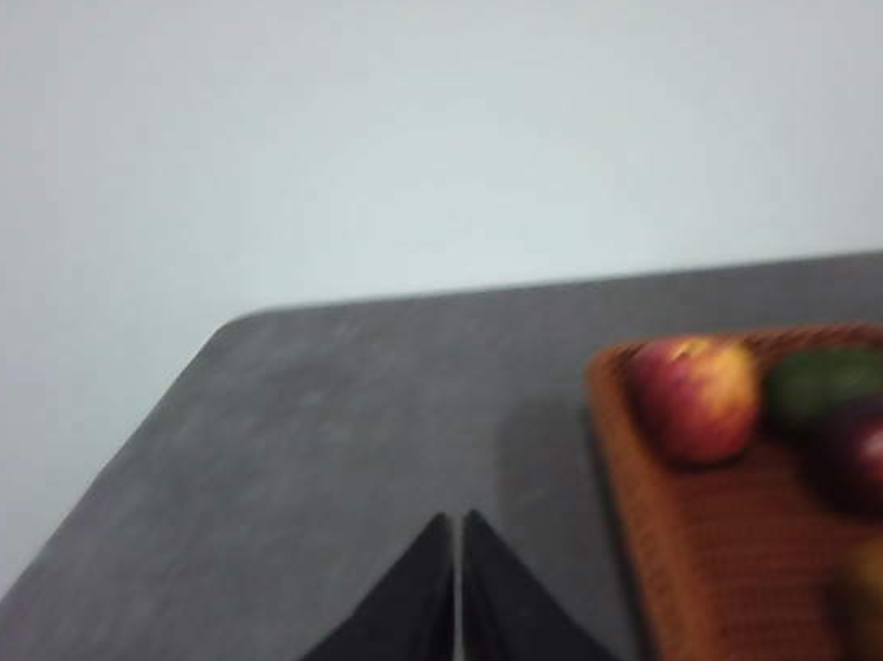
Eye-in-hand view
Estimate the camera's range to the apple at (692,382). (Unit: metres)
~0.401 m
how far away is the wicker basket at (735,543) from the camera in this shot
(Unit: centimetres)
~36.9 cm
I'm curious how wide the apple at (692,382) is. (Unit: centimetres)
~6.7 cm
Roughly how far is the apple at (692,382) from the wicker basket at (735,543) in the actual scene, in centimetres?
~8.7 cm
